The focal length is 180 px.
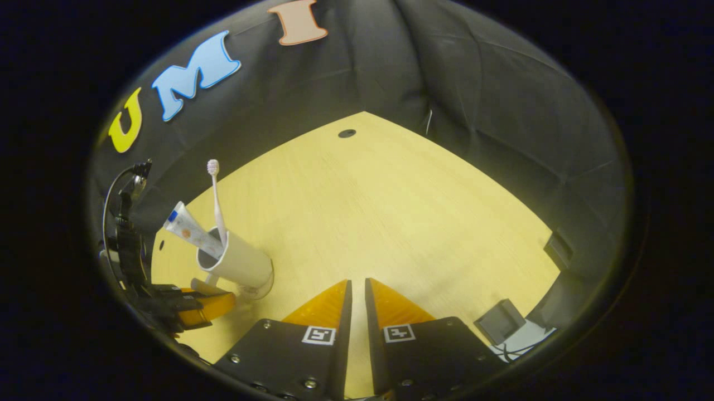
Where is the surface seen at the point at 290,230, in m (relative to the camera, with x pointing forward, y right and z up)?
(0.296, -0.118, -0.051)

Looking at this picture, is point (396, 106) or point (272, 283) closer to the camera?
point (272, 283)

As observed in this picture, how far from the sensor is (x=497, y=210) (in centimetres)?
22.6

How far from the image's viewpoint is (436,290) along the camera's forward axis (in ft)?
0.591

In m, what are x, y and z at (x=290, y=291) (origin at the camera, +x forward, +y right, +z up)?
(0.217, -0.096, -0.140)

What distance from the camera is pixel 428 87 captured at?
46.9 centimetres

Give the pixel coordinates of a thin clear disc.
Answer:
(257, 288)

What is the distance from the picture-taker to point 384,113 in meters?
0.618

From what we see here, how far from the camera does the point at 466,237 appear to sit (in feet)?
0.706

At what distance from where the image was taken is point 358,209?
0.297 metres

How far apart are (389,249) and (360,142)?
34.2 cm

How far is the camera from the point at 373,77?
48.2 centimetres

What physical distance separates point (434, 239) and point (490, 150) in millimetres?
392

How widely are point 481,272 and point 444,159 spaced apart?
0.261 meters

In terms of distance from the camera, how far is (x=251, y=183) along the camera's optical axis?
452mm

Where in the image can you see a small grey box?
(500, 321)

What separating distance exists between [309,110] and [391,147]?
0.359 metres

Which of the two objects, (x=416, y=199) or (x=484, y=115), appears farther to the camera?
(x=484, y=115)

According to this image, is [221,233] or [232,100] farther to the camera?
[232,100]
